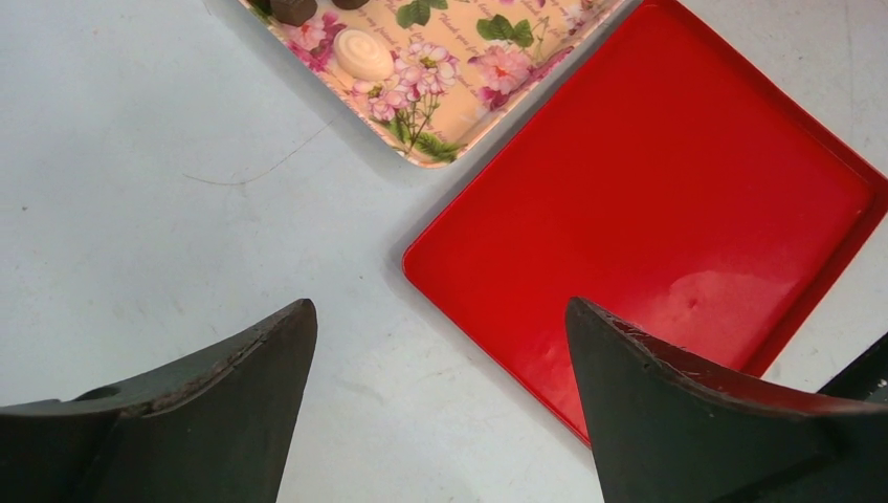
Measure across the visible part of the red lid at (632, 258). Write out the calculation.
Actual size ~ 25.1 cm
Opposite edges: (519, 382), (784, 94)
Size in the image = sqrt((784 - 519)**2 + (382 - 94)**2) = 391 px
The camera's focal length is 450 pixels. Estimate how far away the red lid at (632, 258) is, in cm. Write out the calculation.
Distance = focal length * actual size / size in the image = 450 * 25.1 / 391 = 28.9 cm
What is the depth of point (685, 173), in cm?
28.1
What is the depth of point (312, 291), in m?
0.263
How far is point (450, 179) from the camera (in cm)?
27.5
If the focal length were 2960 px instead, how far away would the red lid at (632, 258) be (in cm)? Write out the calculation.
Distance = focal length * actual size / size in the image = 2960 * 25.1 / 391 = 190.0 cm
